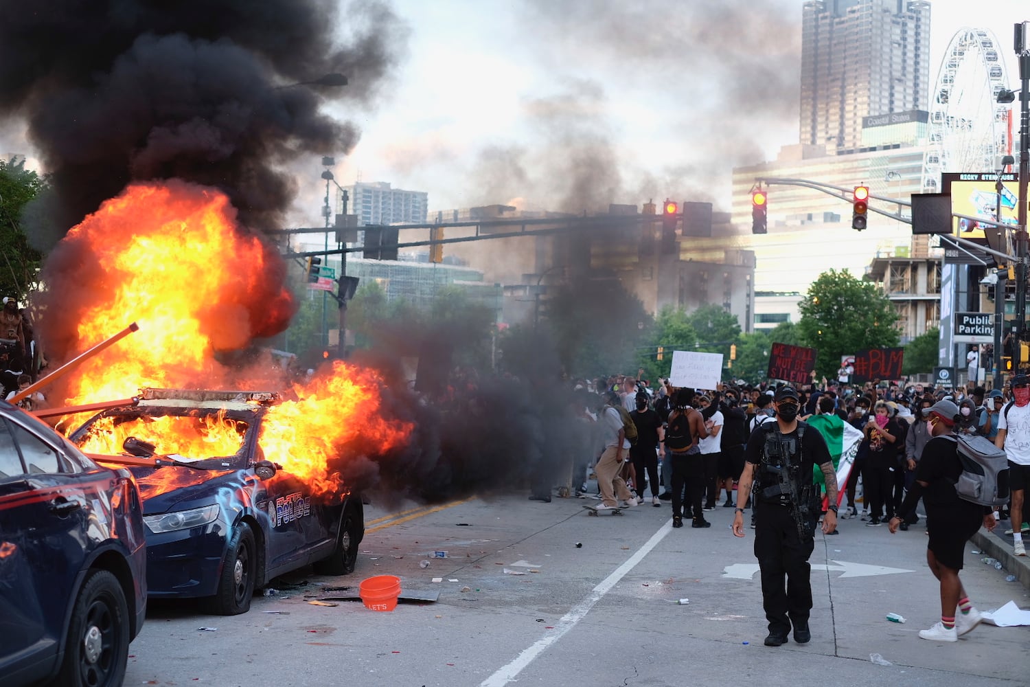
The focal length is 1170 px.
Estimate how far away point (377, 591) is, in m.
8.766
